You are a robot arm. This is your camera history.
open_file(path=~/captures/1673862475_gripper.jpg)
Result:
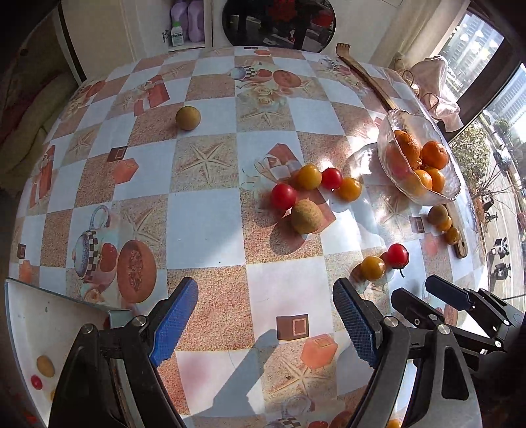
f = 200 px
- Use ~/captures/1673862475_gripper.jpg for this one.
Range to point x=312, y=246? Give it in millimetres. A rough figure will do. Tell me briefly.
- 164 millimeters or so.
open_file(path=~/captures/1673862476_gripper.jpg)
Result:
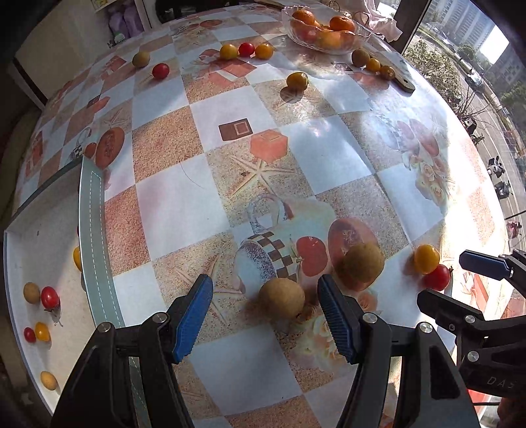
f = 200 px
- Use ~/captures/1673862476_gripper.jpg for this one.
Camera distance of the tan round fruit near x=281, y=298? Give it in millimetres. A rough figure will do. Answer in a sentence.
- It's about 104 millimeters away.
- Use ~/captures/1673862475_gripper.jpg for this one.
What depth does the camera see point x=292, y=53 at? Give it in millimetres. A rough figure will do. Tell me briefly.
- 275 millimeters or so.
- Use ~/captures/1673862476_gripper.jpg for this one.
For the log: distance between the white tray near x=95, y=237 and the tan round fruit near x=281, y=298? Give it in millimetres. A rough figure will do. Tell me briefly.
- Roughly 139 millimeters in a straight line.
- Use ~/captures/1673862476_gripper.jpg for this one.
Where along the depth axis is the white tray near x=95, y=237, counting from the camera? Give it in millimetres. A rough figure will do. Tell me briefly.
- Depth: 113 millimeters.
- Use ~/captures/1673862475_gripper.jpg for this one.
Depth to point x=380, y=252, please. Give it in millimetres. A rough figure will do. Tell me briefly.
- Somewhere near 169 millimeters.
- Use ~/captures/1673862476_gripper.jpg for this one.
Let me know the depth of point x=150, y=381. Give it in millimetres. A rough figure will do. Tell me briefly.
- Roughly 41 millimeters from the viewpoint.
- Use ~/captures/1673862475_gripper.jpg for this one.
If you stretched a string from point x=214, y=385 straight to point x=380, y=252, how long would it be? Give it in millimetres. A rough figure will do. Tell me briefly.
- Somewhere around 186 millimeters.
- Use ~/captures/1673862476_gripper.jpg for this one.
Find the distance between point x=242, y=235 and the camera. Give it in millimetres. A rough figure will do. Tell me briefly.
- Close to 134 millimeters.
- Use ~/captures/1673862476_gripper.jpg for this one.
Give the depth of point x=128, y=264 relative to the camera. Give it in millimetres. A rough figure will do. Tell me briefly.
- 126 millimeters, roughly.
